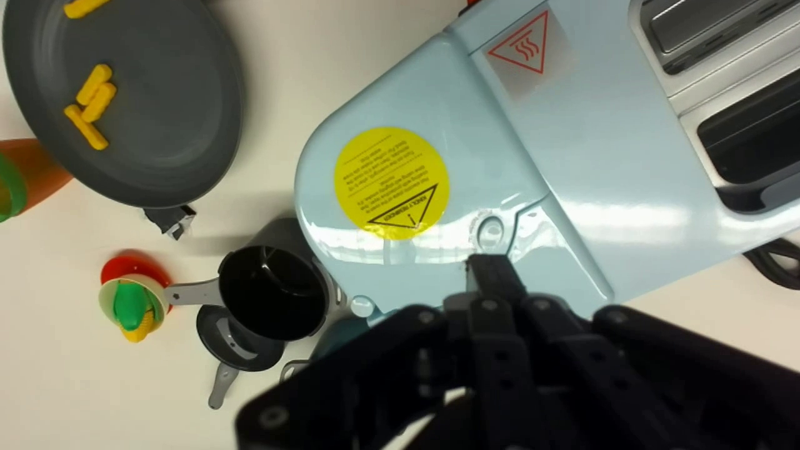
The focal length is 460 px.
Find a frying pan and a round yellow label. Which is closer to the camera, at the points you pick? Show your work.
Frying pan: pixel (167, 124), depth ≈ 48.3 cm
Round yellow label: pixel (390, 177), depth ≈ 24.8 cm
Comparison: 24.8 < 48.3
Closer: round yellow label
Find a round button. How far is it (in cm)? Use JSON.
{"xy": [490, 230], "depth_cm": 24.9}
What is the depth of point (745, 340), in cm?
48.0
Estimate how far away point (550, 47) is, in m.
0.21
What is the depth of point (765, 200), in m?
0.23
